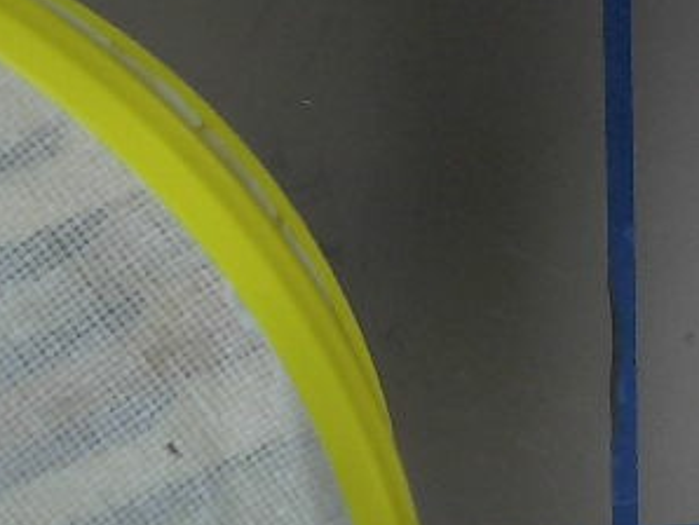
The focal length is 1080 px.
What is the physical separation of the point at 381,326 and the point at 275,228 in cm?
26.9

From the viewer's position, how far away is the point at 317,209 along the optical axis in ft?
1.26

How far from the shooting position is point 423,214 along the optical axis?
1.273ft

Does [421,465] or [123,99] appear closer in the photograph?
[123,99]

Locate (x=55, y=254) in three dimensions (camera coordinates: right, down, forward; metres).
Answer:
(-0.042, -0.001, 0.154)

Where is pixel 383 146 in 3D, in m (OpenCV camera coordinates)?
(0.012, -0.041, 0.384)

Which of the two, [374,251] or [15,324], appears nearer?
[15,324]

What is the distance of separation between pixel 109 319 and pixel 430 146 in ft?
0.80

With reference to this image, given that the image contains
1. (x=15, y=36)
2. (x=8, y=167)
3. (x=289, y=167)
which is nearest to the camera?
(x=15, y=36)

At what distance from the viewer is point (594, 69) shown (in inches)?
15.26

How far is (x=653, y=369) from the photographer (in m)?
0.40

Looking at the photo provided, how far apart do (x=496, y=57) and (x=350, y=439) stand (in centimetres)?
27.9

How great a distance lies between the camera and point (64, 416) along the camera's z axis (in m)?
0.16

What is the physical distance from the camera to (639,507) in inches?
16.09

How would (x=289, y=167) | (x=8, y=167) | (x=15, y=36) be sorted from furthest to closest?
(x=289, y=167)
(x=8, y=167)
(x=15, y=36)

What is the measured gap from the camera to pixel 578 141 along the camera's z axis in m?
0.39

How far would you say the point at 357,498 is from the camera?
128 millimetres

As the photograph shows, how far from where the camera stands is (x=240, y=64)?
376 mm

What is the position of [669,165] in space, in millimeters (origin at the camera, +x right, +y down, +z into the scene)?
(116, -35, 394)

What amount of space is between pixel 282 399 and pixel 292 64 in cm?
24.1

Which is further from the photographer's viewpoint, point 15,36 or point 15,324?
point 15,324

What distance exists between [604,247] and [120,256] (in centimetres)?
27.2
